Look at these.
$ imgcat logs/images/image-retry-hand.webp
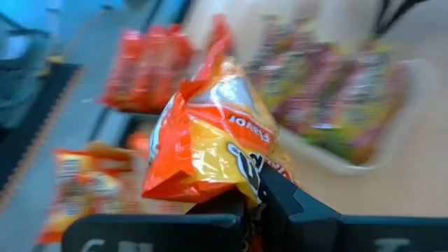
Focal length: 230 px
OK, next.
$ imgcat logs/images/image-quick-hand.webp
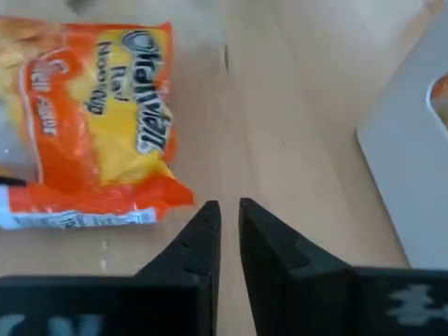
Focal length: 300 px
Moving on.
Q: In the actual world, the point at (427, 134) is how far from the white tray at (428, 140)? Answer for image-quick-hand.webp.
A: Measured in 3D, the distance from the point at (427, 134) to the white tray at (428, 140) is 0.3 centimetres.
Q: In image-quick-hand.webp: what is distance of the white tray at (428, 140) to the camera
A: The distance from the camera to the white tray at (428, 140) is 14.9 centimetres.
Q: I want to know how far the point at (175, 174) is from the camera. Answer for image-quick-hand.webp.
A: The z-distance from the camera to the point at (175, 174) is 15.3 centimetres.
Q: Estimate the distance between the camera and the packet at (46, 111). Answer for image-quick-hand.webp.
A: Looking through the camera, the packet at (46, 111) is about 12.5 centimetres away.
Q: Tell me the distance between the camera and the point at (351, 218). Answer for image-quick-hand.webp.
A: Seen from the camera, the point at (351, 218) lies at a depth of 16.4 centimetres.
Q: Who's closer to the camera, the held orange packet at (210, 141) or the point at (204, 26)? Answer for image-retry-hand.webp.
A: Checking the held orange packet at (210, 141) against the point at (204, 26), the one with less depth is the held orange packet at (210, 141).
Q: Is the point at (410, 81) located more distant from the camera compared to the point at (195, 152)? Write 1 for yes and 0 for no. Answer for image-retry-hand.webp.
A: 1
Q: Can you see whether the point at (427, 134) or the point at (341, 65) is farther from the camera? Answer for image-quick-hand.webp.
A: Depth comparison of the point at (427, 134) and the point at (341, 65): the farther is the point at (341, 65).
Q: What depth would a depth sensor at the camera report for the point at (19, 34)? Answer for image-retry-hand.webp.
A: The camera is separated from the point at (19, 34) by 232.5 centimetres.
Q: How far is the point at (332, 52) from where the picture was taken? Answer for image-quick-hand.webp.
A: In camera coordinates, the point at (332, 52) has a depth of 25.1 centimetres.
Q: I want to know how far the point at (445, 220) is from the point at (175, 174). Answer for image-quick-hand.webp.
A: Between the point at (445, 220) and the point at (175, 174), the distance is 12.3 centimetres.
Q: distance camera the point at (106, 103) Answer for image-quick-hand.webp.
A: From where the picture was taken, the point at (106, 103) is about 13.3 centimetres away.
